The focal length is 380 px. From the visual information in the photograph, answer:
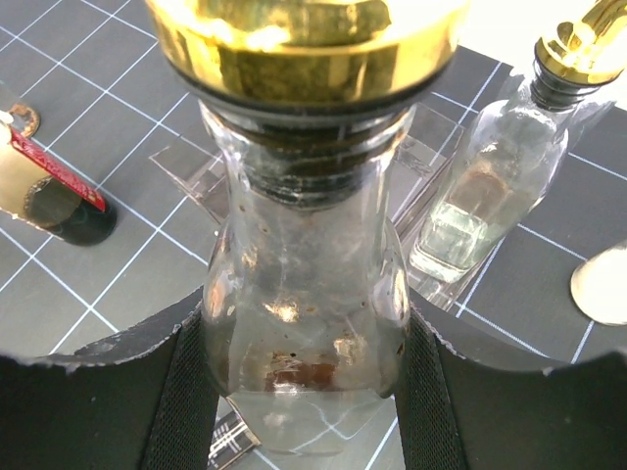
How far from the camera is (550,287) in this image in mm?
368

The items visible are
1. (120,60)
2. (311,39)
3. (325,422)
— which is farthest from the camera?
(120,60)

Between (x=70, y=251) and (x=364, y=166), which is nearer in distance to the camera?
(x=364, y=166)

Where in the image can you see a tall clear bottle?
(304, 283)

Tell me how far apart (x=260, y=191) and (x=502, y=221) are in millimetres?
222

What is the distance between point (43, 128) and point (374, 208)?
0.586 metres

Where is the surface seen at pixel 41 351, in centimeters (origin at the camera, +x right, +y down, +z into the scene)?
(-28.4, 12.1, 39.5)

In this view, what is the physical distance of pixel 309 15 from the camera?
4.2 centimetres

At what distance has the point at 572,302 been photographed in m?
0.361

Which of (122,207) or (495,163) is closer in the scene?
(495,163)

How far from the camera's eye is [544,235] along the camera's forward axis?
0.387 metres

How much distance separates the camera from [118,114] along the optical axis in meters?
0.502

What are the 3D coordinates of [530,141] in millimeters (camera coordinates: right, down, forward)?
(109, -47, 192)

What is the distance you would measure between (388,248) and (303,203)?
3.3 cm

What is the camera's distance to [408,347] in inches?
3.91

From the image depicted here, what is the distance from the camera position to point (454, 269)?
356 mm

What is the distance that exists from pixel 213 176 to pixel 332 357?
394mm

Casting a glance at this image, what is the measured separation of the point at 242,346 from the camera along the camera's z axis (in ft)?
0.294
